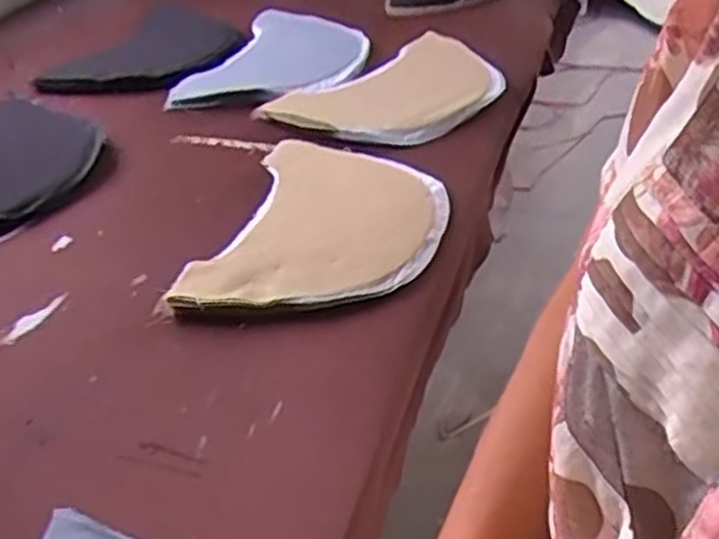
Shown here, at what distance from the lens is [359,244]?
72.1 centimetres

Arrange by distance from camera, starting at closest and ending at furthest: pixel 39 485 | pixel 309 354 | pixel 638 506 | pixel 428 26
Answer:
1. pixel 638 506
2. pixel 39 485
3. pixel 309 354
4. pixel 428 26

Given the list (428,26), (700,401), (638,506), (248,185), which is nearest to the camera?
(700,401)

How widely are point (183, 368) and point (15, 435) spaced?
0.438 feet

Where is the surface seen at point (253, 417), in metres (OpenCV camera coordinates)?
(-0.080, 0.111, 0.575)

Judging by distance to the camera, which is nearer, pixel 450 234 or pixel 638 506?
pixel 638 506

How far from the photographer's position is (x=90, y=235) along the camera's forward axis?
80.7 cm

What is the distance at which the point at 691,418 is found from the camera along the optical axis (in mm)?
229

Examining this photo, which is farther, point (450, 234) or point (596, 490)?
point (450, 234)

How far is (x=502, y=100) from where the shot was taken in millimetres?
951

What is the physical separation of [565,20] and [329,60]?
0.432 m

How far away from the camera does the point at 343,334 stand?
634 millimetres

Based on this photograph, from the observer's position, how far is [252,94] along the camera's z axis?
1.004 m

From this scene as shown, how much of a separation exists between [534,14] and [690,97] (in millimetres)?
1023

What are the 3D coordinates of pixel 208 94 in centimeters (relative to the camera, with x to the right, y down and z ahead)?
(-19.9, -22.9, 102.6)

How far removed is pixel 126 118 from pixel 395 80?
0.358 m

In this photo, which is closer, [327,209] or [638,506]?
[638,506]

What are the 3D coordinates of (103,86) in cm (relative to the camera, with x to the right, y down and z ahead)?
(-35.2, -25.2, 107.7)

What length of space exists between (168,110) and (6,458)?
580 mm

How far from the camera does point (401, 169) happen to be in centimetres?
82.3

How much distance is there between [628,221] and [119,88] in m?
0.962

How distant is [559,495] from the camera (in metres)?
0.295

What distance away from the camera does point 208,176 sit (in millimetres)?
894
